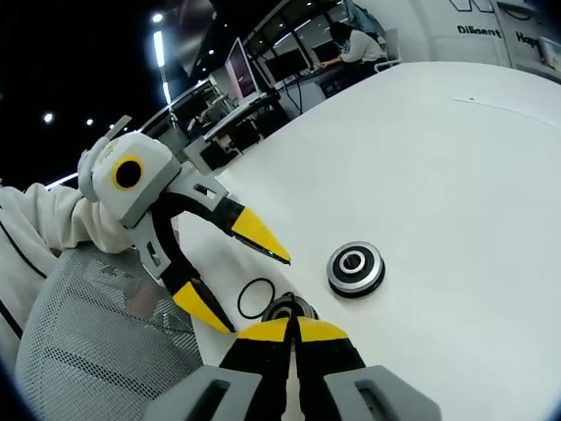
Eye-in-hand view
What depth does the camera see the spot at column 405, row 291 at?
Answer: Looks like 11.5 cm.
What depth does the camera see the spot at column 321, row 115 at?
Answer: Looks like 51.0 cm.
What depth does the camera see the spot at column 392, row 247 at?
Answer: Looks like 14.6 cm.
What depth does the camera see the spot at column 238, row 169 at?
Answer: Looks like 49.7 cm.
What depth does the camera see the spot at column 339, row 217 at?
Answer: Looks like 20.2 cm.
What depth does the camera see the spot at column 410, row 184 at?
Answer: Looks like 18.3 cm.
